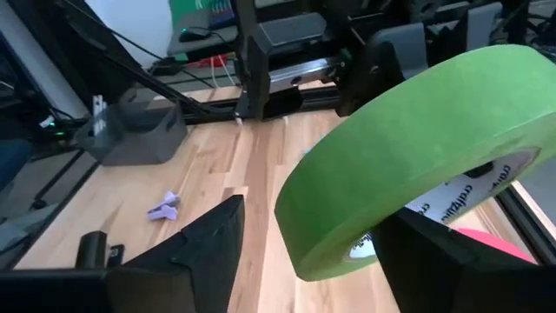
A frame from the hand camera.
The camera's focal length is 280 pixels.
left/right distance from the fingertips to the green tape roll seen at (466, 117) 3.3 centimeters right or so.
